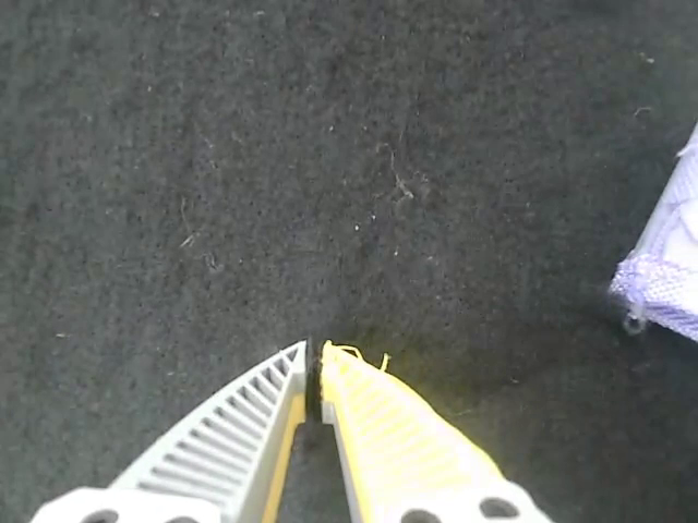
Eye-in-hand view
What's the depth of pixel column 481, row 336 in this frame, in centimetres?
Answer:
approximately 15.7 cm
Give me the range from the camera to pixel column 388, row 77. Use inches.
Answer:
approximately 6.7 in
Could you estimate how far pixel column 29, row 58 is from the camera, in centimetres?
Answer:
approximately 17.7 cm
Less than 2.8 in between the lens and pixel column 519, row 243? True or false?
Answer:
false
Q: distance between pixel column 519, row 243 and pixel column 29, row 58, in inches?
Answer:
approximately 7.2 in
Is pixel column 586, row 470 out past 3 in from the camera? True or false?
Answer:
true
